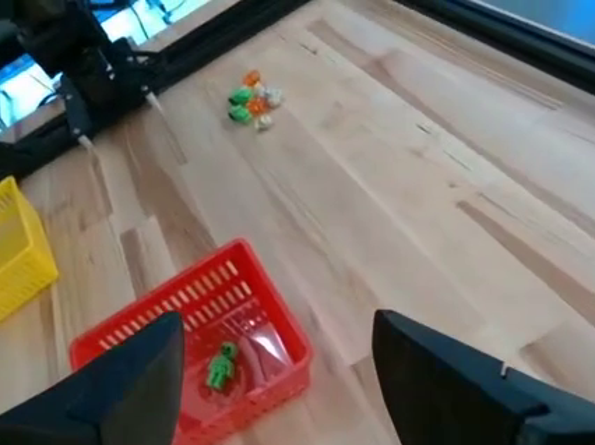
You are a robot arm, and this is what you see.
Input: Do I correct left or right to get aligned with the green skeleton at <221, 374>?
Output: The green skeleton at <221, 374> lies to the gripper's left.
Input: does the gripper need to shift right to line up with the red basket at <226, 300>
Output: No
Input: tcp to the green skeleton at <221, 374> along the approach axis, how far
Output: In the pointing direction, the distance still to close between the jaws and the green skeleton at <221, 374> is 16.9 cm.
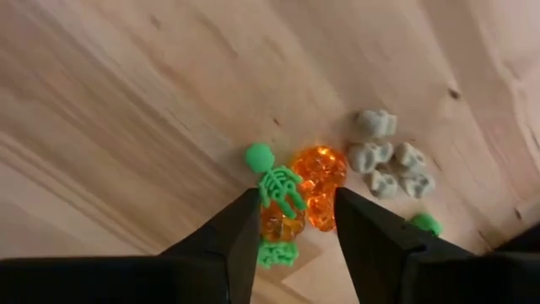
Input: tcp to the tiny green trinket at <280, 180> along the approach axis, how far
Output: In the pointing direction, the distance still to close between the jaws and the tiny green trinket at <280, 180> is 0.9 cm.
